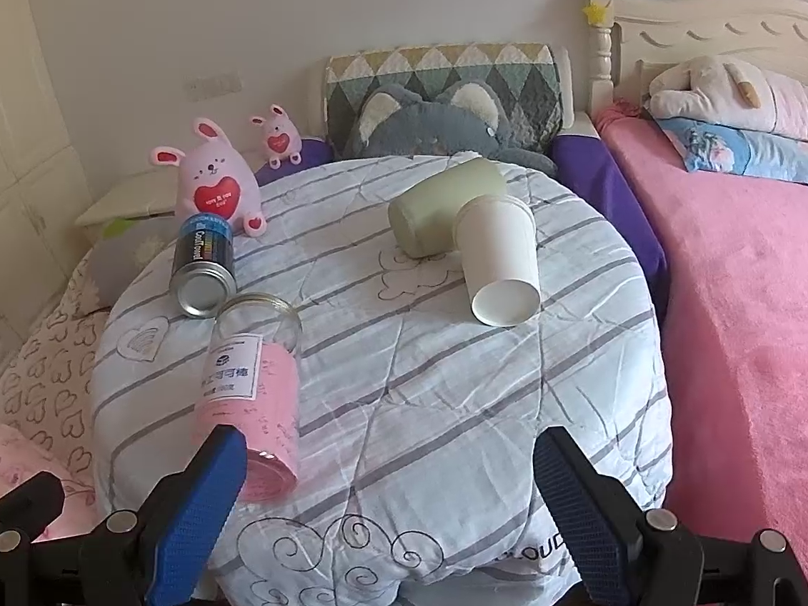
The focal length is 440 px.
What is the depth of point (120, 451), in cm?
29.6
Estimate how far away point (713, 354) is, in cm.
48.1
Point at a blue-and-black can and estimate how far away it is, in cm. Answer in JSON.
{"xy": [203, 284], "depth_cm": 37.7}
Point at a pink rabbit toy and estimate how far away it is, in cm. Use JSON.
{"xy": [216, 181], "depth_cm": 48.0}
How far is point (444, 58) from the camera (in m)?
1.081
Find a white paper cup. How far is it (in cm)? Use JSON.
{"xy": [494, 229], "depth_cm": 33.4}
